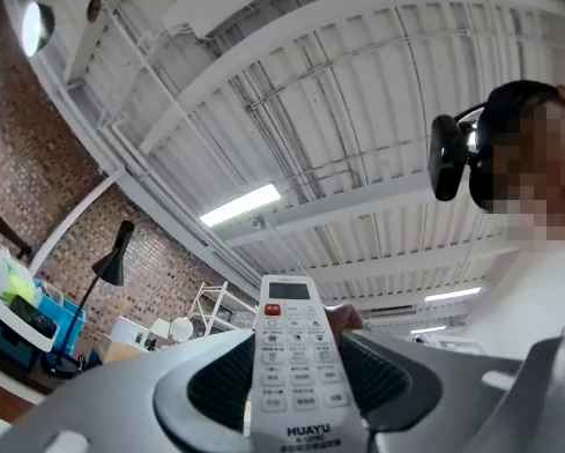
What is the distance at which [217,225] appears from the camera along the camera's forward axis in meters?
3.017

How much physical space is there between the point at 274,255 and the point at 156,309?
87.96 inches

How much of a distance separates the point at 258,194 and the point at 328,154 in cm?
93.4

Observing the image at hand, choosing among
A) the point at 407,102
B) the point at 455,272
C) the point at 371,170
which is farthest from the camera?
the point at 455,272

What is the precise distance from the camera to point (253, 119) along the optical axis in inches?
69.83

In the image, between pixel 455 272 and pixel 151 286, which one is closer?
pixel 151 286

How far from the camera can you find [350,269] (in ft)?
10.219

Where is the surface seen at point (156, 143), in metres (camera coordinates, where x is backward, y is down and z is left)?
(-1.904, -1.076, 1.589)

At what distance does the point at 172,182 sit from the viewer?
2.546m

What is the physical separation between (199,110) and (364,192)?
7.083 feet

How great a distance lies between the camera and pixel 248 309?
275.7 cm

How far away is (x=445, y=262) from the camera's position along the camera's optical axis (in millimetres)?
2301

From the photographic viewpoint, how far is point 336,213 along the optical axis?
2085 mm

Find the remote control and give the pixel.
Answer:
(294, 376)

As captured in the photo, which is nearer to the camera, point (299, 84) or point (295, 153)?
point (299, 84)

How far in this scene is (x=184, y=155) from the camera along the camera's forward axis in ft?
7.239

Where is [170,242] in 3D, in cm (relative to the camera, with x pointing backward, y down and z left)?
(-250.5, 21.2, 175.7)

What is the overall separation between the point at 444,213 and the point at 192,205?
3.953 m
